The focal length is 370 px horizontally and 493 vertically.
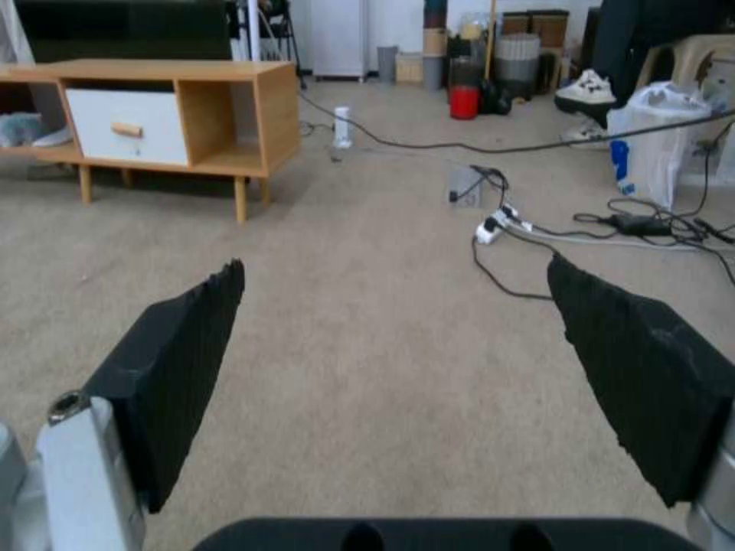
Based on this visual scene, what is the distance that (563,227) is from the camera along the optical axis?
51.96 inches

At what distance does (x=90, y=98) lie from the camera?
1.356 m

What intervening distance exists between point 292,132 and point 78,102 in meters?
0.785

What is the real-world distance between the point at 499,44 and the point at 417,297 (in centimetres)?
268.0

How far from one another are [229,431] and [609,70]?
7.146ft

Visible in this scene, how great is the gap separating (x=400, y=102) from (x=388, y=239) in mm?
2137

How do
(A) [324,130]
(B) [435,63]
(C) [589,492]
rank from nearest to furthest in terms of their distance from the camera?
(C) [589,492] → (A) [324,130] → (B) [435,63]

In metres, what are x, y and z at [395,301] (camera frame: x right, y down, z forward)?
(0.075, 0.057, 1.002)

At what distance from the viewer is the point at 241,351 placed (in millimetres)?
865

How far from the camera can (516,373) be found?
2.623ft

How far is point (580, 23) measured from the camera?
357.0 centimetres

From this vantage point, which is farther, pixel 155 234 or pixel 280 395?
pixel 155 234

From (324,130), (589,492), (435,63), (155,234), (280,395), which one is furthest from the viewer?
(435,63)

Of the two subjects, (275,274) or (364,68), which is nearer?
(275,274)

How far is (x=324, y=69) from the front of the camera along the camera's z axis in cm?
407.6

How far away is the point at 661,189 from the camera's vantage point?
146.0cm

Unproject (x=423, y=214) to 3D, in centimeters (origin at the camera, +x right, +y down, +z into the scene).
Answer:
(21.4, -16.7, 142.6)

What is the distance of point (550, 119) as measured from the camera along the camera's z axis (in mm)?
2623

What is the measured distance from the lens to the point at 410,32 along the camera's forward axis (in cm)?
405.5

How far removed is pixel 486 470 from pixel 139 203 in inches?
60.09

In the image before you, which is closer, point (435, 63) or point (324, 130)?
point (324, 130)

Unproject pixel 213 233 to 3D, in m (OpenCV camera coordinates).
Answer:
(-0.546, -0.107, 1.322)

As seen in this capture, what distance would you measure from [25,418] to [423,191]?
1.350m
